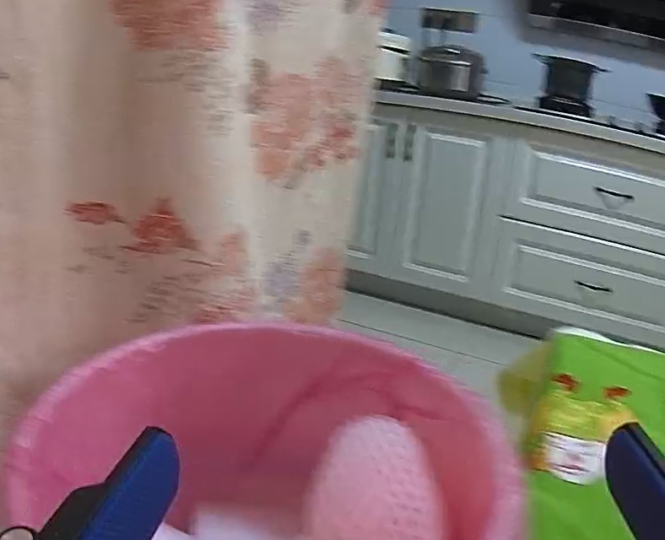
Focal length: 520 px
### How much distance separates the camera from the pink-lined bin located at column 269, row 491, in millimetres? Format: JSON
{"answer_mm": 353}

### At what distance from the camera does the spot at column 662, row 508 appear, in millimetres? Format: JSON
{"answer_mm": 75}

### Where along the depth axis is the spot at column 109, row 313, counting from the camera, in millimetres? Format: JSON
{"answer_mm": 361}

